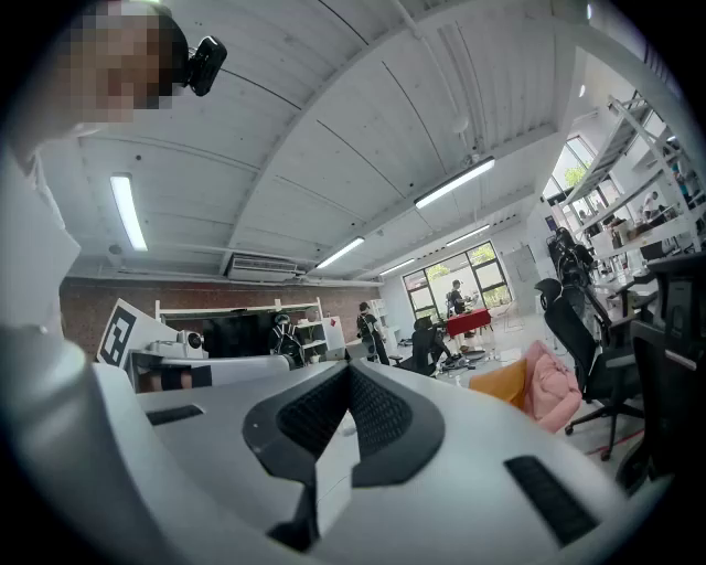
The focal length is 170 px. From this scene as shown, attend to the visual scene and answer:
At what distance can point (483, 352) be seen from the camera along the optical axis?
8.093 feet

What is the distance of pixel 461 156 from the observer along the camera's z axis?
1.75 m

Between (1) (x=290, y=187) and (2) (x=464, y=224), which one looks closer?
(1) (x=290, y=187)

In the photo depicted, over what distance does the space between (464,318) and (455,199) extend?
7.718 ft

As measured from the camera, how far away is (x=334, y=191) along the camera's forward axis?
2.08 metres

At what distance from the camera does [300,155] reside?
144.7cm

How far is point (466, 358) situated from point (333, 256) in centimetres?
309.1

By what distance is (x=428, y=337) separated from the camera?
202.2 cm

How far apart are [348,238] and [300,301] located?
2.11 metres

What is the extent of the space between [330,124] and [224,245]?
2508mm

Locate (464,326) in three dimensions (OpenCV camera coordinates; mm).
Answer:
(2239, 955, 2941)

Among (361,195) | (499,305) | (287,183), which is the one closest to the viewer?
(287,183)

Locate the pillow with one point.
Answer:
[502, 382]

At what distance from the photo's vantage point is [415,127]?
133.9 cm

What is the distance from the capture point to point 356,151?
156.0cm

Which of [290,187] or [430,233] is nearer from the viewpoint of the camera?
[290,187]

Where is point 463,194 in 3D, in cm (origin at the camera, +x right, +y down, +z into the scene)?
(208.0, -159.2, 263.1)

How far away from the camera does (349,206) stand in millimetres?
2453
